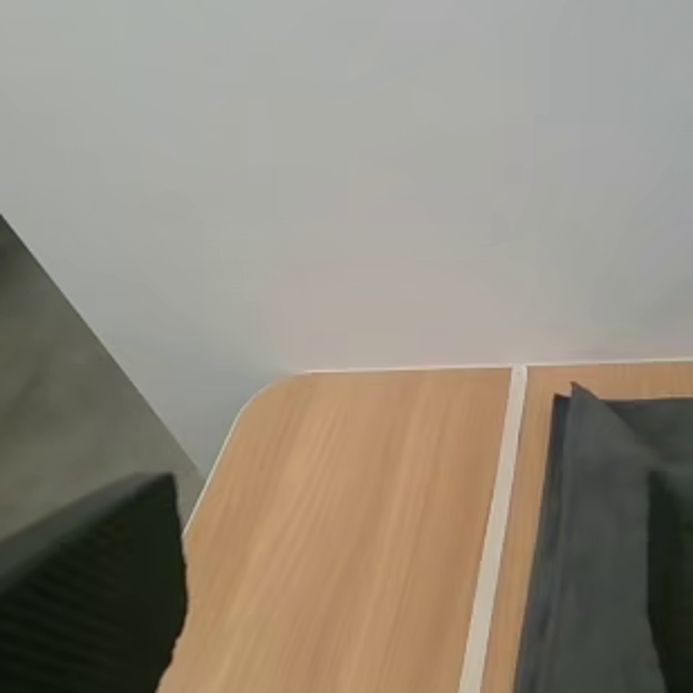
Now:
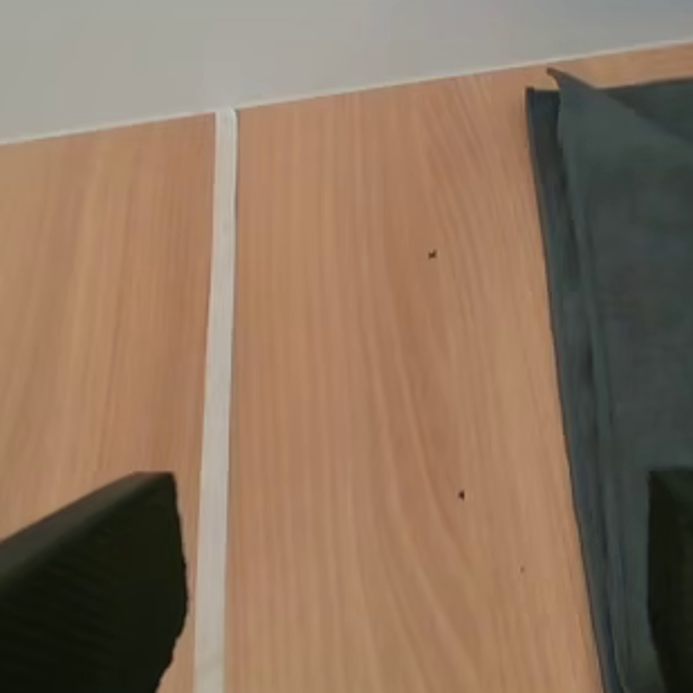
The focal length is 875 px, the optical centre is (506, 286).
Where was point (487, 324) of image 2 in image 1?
out of view
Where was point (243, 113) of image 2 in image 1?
[532, 369]
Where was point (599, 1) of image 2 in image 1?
out of view
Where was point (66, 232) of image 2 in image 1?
[394, 442]
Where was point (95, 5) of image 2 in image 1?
[446, 288]
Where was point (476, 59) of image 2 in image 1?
out of view
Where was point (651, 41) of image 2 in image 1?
out of view
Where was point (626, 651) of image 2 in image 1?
out of view
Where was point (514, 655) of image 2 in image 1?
out of view
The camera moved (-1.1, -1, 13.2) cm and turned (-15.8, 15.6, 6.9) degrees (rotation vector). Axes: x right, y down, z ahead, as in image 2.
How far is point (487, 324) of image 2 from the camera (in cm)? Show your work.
Match in image 1: out of view, so can't triangulate
Estimated depth ≈ 40.1 cm
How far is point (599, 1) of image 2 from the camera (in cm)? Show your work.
Match in image 1: out of view, so can't triangulate
Estimated depth ≈ 45.3 cm
